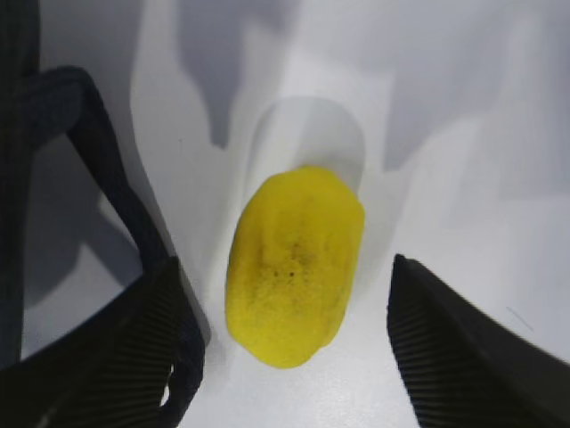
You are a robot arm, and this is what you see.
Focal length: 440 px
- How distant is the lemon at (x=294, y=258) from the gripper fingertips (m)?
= 0.012
